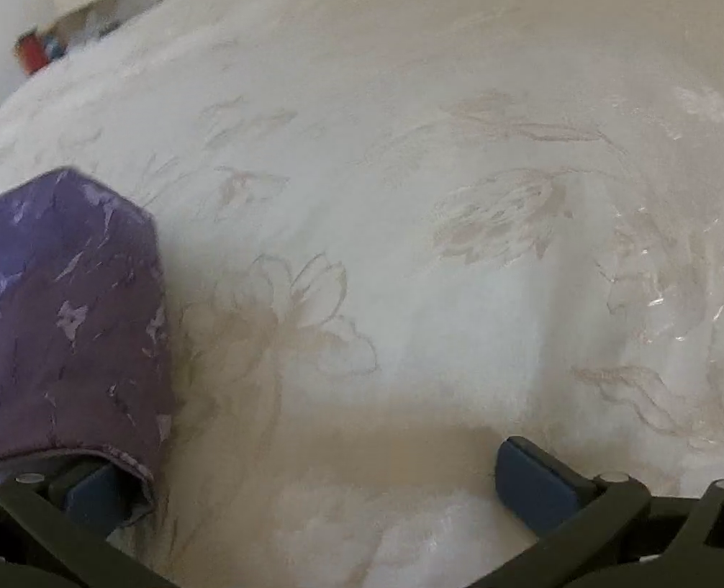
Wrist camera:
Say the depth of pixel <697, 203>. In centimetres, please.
15.3 centimetres
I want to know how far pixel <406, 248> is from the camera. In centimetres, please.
17.4 centimetres
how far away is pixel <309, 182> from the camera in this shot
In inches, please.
8.9 inches
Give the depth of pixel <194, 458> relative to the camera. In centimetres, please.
14.7 centimetres
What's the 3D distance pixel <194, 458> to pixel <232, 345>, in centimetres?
4.0 centimetres
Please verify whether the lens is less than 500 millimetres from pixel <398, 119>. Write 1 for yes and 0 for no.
1
